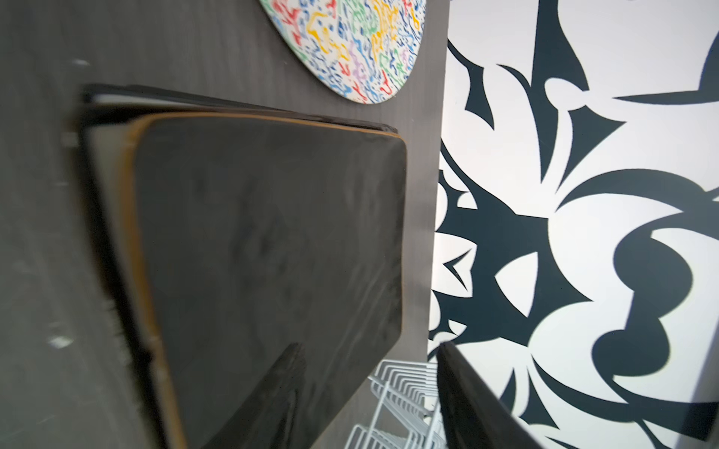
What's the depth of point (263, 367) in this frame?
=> The camera is 15.3 centimetres from point (263, 367).
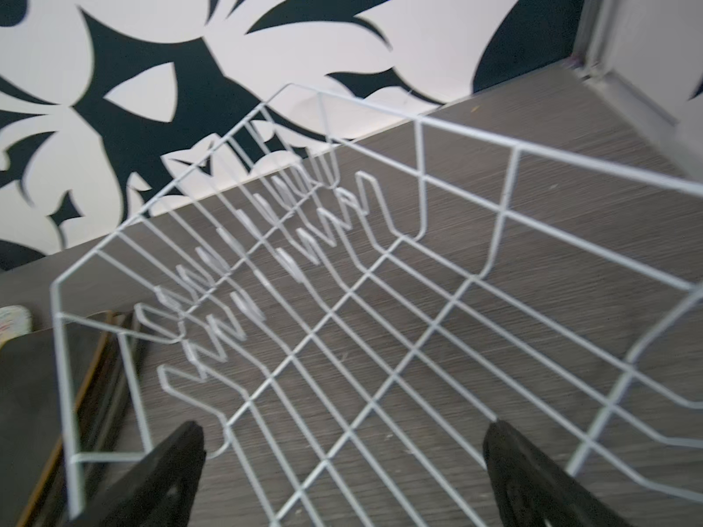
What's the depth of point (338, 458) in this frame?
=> The camera is 22.9 centimetres from point (338, 458).
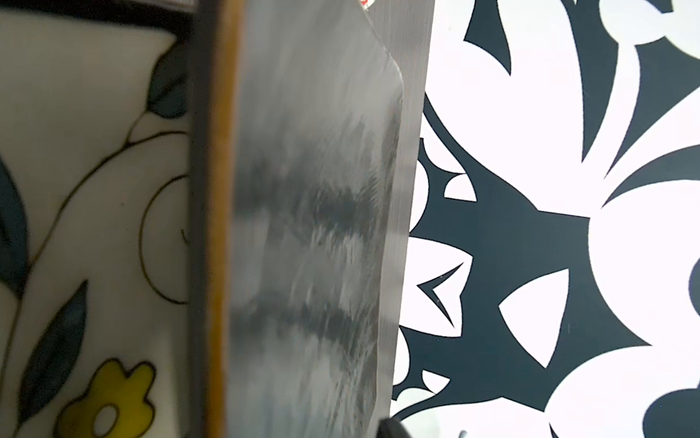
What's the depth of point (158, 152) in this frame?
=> The camera is 9.8 centimetres from point (158, 152).
